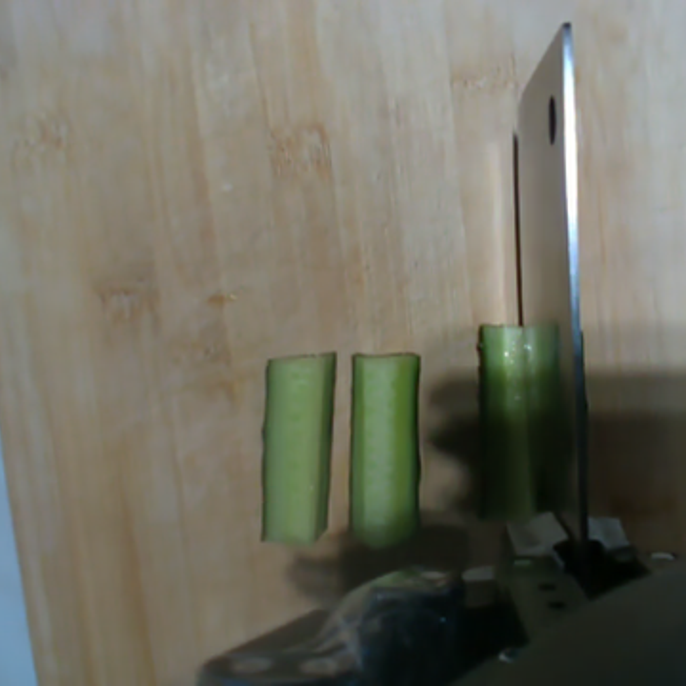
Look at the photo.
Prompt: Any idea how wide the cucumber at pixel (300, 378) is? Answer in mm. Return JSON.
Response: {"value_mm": 21}

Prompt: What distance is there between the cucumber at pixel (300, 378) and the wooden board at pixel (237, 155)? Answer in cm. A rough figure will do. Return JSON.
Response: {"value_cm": 7}

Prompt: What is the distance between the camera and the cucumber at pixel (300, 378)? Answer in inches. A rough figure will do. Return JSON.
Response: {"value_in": 11}

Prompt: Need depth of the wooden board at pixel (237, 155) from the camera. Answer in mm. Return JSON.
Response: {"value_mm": 273}

